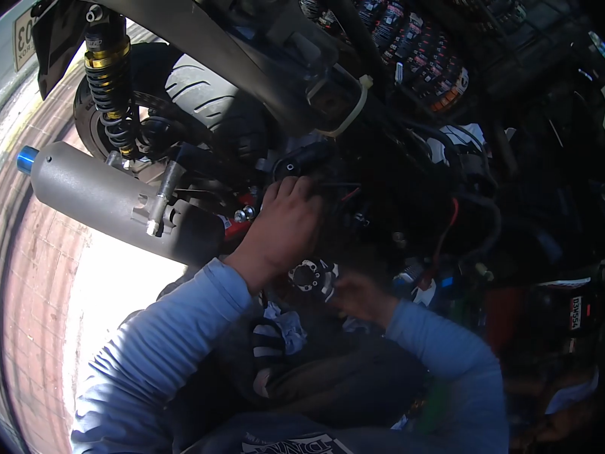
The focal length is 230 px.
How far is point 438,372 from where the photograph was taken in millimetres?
287

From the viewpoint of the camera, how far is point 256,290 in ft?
0.842

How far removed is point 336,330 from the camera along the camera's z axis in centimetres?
68.2

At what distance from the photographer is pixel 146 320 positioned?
0.624 feet

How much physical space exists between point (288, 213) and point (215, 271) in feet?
0.367

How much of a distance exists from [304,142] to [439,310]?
3.344 ft

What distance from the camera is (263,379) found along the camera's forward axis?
0.538 m

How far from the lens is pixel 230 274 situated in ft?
0.771

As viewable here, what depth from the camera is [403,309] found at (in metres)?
0.344

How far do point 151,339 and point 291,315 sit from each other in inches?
22.09

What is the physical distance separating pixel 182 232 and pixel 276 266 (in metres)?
0.182

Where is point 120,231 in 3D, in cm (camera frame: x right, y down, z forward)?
(-27.8, 1.0, 27.8)

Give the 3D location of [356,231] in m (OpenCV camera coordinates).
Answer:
(0.093, 0.007, 0.393)

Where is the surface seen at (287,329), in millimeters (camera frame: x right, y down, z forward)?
(-44, 320, 680)

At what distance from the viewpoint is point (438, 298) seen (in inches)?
36.12

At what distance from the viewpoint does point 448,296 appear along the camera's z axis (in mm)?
909

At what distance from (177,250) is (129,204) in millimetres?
112

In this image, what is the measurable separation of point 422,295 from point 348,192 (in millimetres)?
774
